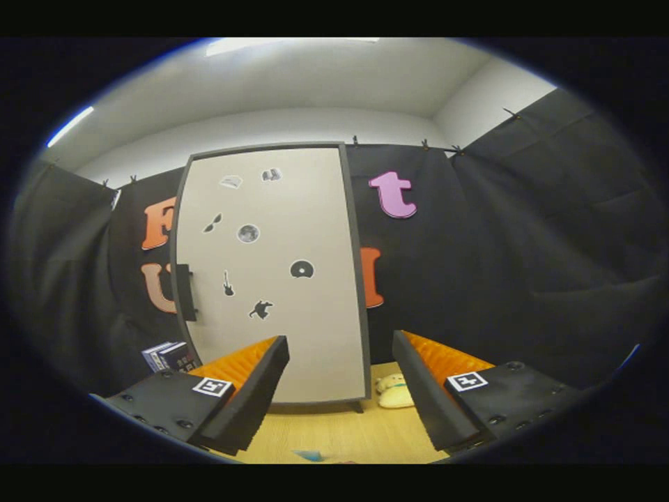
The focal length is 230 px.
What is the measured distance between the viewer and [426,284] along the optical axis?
2.830ft

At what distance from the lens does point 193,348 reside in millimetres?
383

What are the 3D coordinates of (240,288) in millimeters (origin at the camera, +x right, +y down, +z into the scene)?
(-194, 79, 430)

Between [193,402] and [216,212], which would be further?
[216,212]

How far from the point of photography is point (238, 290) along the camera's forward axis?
1.406ft

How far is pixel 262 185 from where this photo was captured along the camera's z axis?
0.481 m

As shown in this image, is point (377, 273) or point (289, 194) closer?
point (289, 194)

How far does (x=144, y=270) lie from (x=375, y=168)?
1.244 metres

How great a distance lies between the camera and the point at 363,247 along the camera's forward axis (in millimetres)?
902

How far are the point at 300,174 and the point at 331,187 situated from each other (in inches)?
3.07

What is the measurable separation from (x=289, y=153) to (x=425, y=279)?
2.296ft

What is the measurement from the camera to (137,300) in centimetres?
77.4

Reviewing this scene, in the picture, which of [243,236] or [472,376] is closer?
[472,376]

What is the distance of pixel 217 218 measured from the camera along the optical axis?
1.475 ft

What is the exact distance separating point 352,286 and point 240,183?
349 mm

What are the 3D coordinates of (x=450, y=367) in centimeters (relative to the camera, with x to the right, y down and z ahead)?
(6.1, 6.0, 9.0)

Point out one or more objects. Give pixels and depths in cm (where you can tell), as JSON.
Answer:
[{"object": "ceiling panel", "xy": [277, 49]}, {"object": "counter", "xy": [347, 433]}, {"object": "thin strip light", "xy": [70, 126]}, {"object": "pale cabinet door", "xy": [277, 279], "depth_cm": 44.6}]

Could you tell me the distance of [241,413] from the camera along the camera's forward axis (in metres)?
0.064
